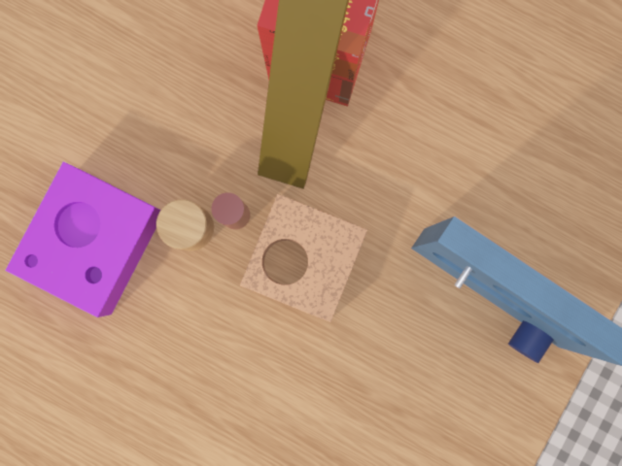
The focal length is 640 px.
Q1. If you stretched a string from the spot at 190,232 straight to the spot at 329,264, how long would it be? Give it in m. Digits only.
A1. 0.12

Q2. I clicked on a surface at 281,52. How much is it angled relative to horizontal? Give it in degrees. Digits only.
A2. 61

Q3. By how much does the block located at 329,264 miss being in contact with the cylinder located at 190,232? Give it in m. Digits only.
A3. 0.04

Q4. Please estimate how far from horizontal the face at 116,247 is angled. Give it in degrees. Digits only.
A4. 0

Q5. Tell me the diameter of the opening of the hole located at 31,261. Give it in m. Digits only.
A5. 0.01

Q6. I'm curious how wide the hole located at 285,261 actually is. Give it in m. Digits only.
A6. 0.04

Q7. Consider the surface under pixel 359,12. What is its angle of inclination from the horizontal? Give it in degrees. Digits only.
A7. 0

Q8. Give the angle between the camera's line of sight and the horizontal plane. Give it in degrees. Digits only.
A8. 86

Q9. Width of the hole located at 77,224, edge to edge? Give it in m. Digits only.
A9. 0.04

